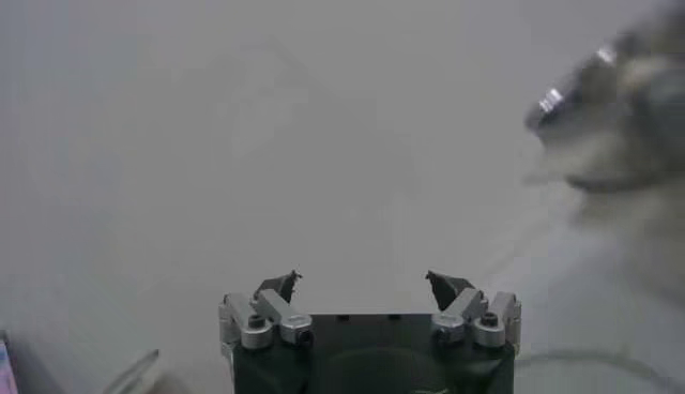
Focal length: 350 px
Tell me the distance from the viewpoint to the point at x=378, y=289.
25.5 in.
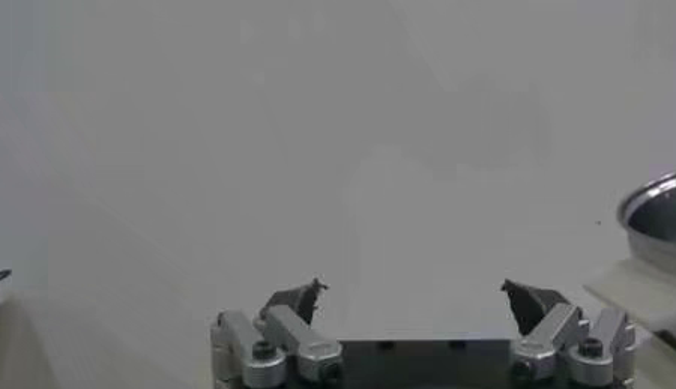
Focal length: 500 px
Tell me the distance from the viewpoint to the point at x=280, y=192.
25.1 in.
